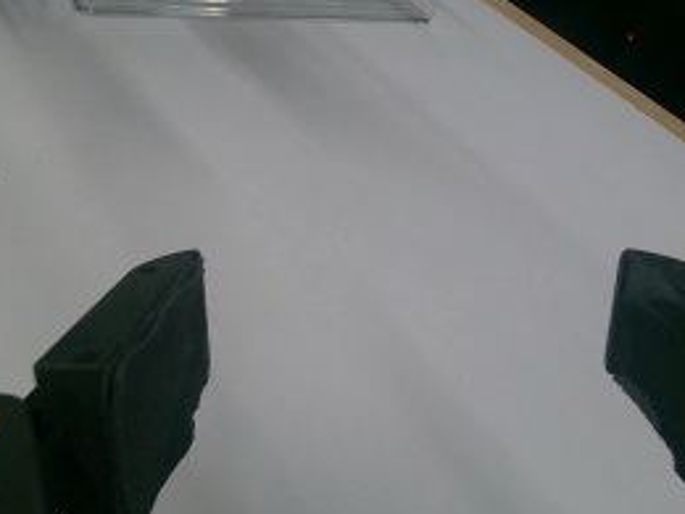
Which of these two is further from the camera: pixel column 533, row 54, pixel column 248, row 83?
pixel column 533, row 54
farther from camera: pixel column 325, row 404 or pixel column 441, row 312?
pixel column 441, row 312
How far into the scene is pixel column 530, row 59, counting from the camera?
43.4 cm
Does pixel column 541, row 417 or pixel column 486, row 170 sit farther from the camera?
pixel column 486, row 170
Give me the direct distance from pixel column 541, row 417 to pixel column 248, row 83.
21.3 cm
